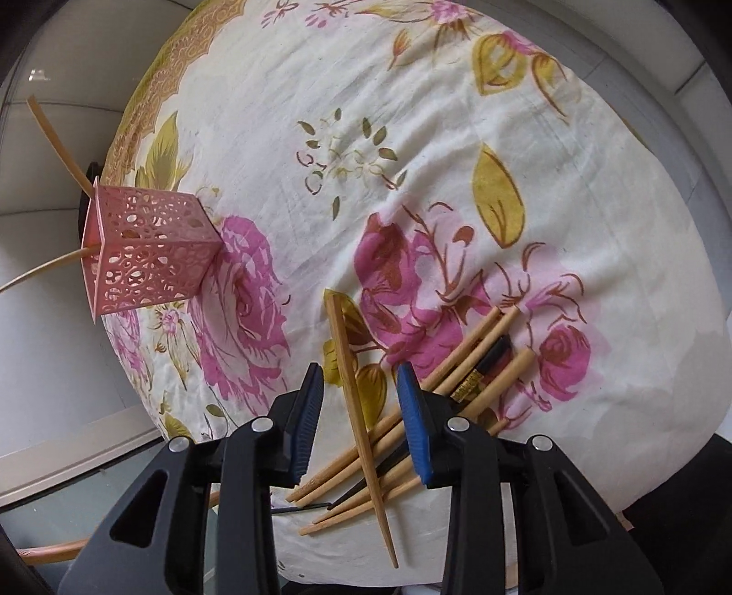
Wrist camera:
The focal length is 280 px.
- real distance point column 518, row 414 to point column 571, row 438: 4 centimeters
- camera-nearest of point column 324, row 121 and point column 518, row 414: point column 518, row 414
- range point column 373, row 140 to point column 188, row 185: 18 centimeters
- front-most of point column 188, row 185, point column 373, row 140: point column 373, row 140
- point column 571, row 438 depth (from camera): 11 centimeters
- distance camera to point column 421, row 229: 13 centimeters
- measured depth of point column 334, row 118: 14 centimeters
